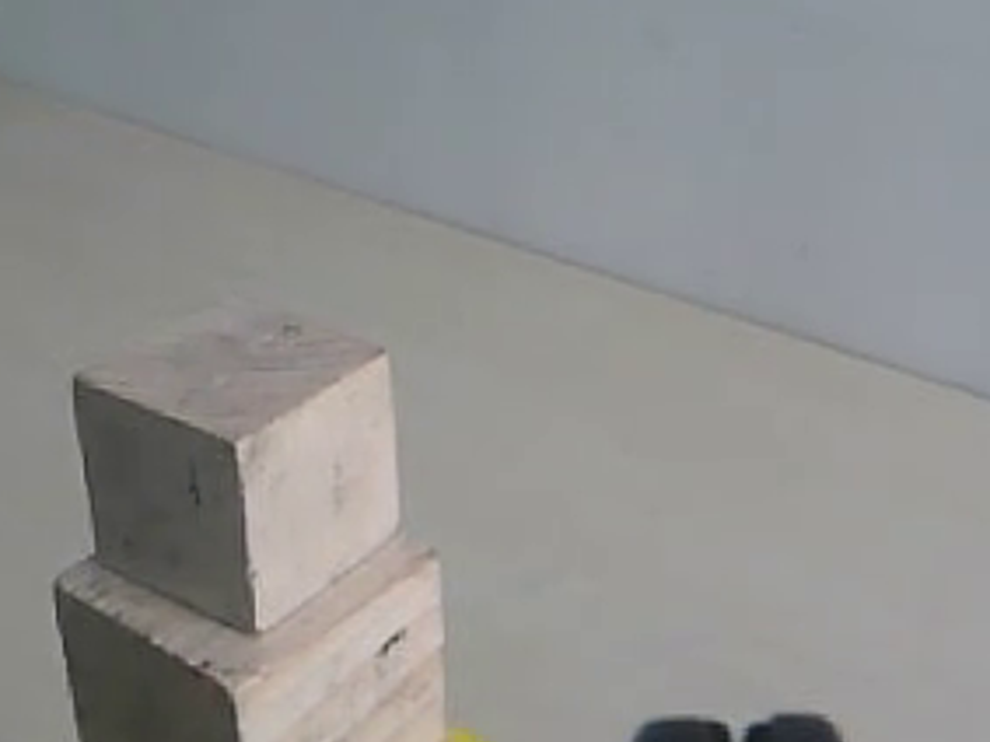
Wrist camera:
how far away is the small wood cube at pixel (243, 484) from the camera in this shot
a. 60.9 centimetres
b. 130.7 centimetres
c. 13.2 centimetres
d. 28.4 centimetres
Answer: d. 28.4 centimetres
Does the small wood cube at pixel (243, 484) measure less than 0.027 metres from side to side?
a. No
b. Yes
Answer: a. No
